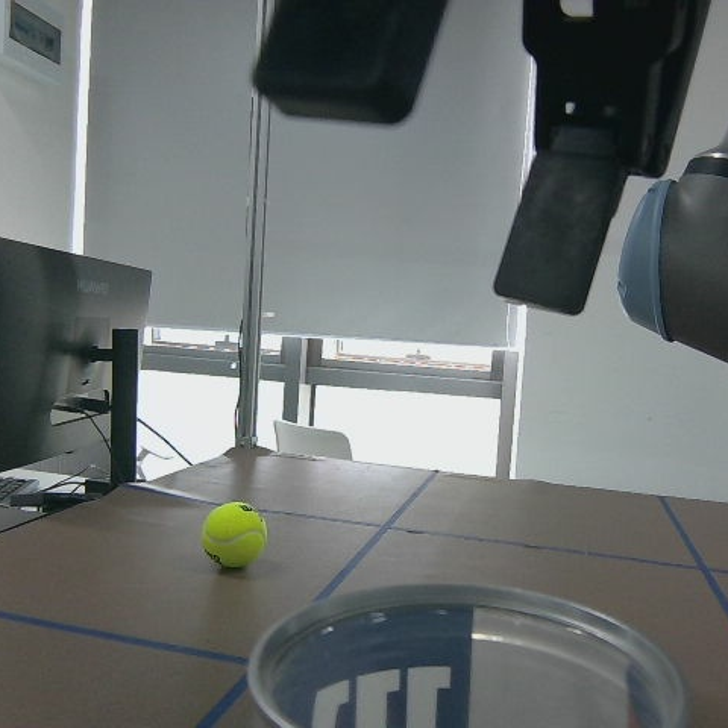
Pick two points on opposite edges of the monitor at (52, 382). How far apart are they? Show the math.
Physical span ≈ 31.5 cm
Endpoints: (44, 459), (67, 252)
Span in pixels = √((67 - 44)² + (459 - 252)²) = 208 px
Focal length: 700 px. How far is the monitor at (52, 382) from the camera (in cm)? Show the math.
Depth = focal length · physical span / span in pixels = 700 · 31.5 / 208 = 106.0 cm
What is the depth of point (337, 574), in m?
0.751
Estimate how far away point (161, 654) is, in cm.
55.3
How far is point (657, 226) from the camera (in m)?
0.353
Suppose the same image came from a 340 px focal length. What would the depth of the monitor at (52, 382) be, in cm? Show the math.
Depth = focal length · physical span / span in pixels = 340 · 31.5 / 208 = 51.5 cm
